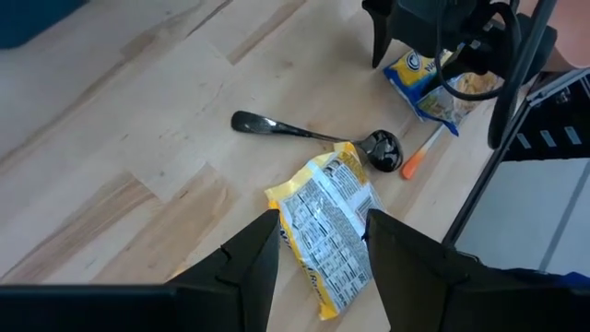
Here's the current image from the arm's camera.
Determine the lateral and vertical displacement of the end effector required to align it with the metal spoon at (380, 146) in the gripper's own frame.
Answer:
The gripper should go 7.8 cm to the right and 3.2 cm down.
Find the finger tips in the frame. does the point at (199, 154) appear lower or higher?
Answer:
In the frame, the point at (199, 154) appears higher than the finger tips.
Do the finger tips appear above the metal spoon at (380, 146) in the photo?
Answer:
No.
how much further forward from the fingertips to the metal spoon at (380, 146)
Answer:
Looks like 21.6 cm.
